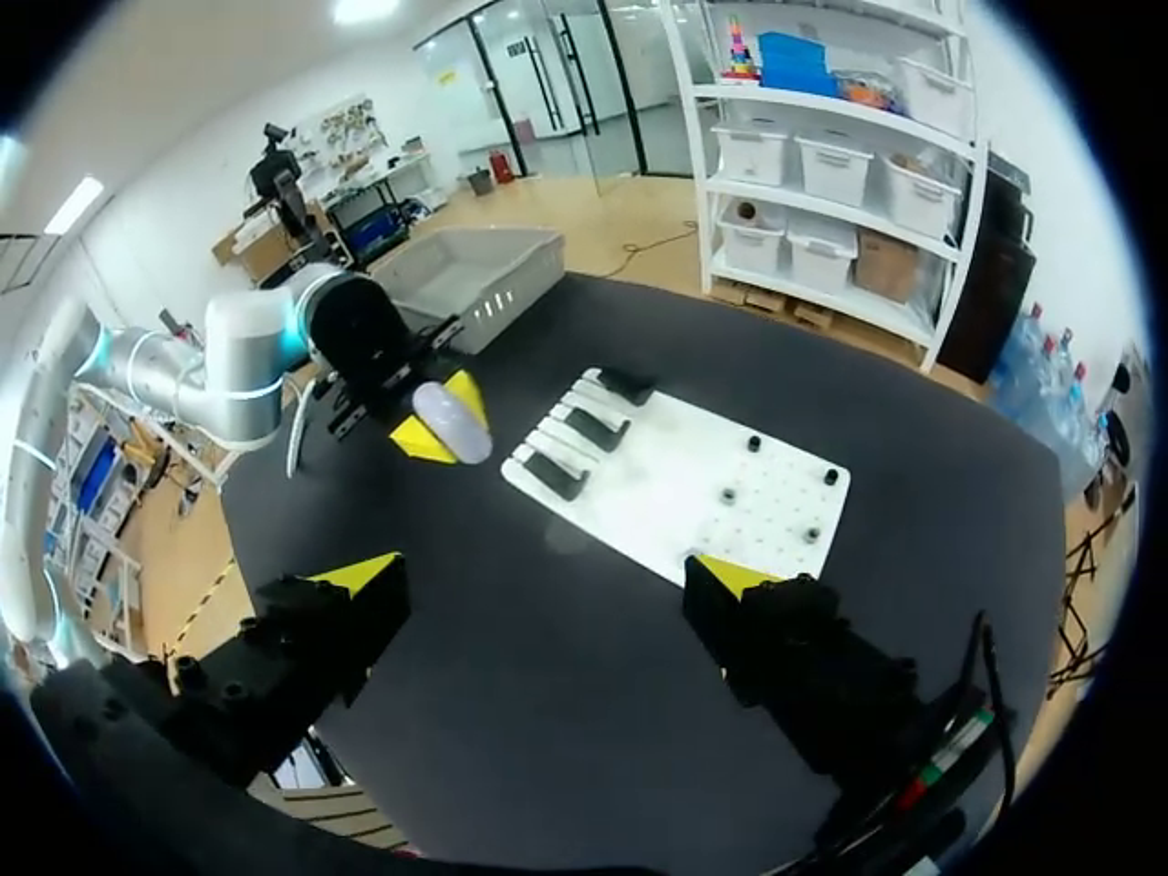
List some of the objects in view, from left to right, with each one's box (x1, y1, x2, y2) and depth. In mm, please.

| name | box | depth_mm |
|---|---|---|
| gray plastic crate | [372, 228, 566, 354] | 655 |
| red fire extinguisher | [489, 150, 515, 184] | 3659 |
| white pegboard | [502, 369, 850, 586] | 318 |
| black plastic clip | [524, 451, 589, 502] | 333 |
| black plastic clip | [564, 407, 631, 453] | 354 |
| black plastic clip | [597, 369, 655, 407] | 362 |
| white metal shelf | [706, 173, 960, 263] | 1062 |
| white storage bin | [712, 124, 788, 186] | 1051 |
| white storage bin | [719, 203, 787, 276] | 1359 |
| white storage bin | [788, 214, 858, 292] | 1146 |

